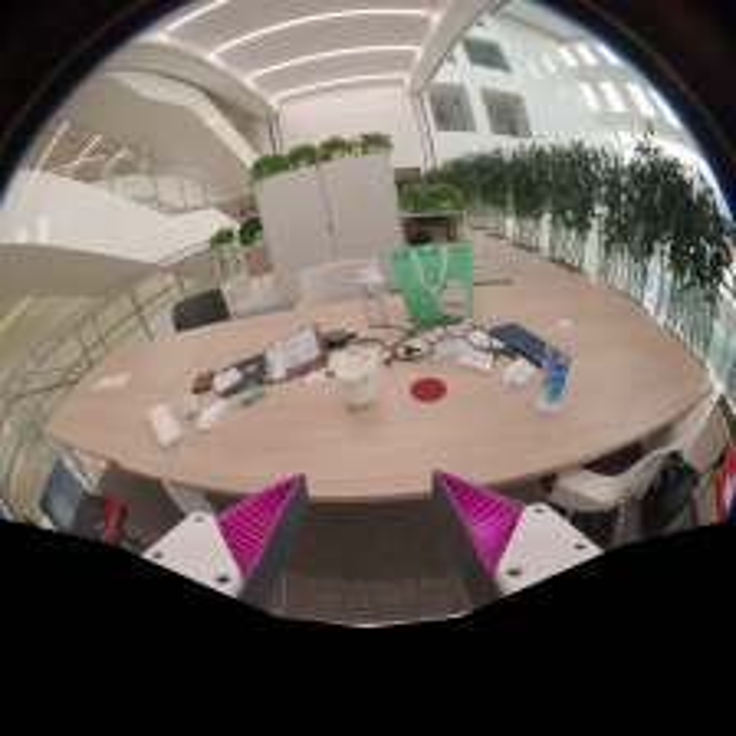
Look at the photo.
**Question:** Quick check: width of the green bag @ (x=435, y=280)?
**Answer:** roughly 25.0 centimeters

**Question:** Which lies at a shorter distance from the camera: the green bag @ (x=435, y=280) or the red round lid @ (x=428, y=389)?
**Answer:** The red round lid is in front.

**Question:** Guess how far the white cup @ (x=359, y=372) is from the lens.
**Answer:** About 67.6 centimeters from the camera.

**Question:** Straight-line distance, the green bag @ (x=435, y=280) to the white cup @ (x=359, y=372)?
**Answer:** The distance is about 45.9 centimeters.

